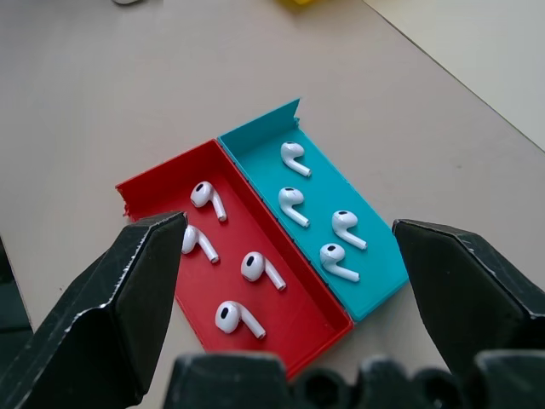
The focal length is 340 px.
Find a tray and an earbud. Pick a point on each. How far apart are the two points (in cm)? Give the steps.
Tray: at (303, 319), depth ≈ 20.3 cm
Earbud: at (230, 313), depth ≈ 19.4 cm
Offset in the image plane ≈ 4.4 cm
Depth offset = 20.3 - 19.4 = 0.9 cm
Straight-line distance = √(offset in the image plane² + depth offset²) = √(4.4² + 0.9²) = 4.5 cm
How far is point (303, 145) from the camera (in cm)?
26.8
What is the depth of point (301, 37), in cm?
33.2
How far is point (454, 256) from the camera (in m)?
0.074
